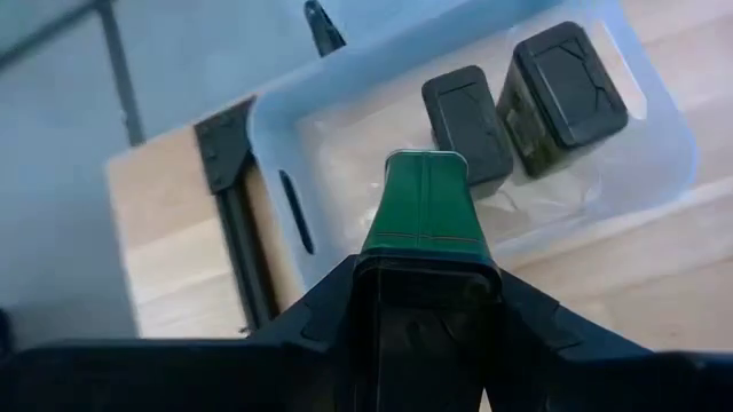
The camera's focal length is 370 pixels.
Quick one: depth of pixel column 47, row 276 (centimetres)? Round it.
153 cm.
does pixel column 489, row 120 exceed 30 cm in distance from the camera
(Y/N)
N.
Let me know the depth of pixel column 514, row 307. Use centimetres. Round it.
7 cm.
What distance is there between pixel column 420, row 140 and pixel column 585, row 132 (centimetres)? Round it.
12 cm.
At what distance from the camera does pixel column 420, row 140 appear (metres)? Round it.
0.27 m.
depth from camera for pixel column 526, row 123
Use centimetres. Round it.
20 cm.
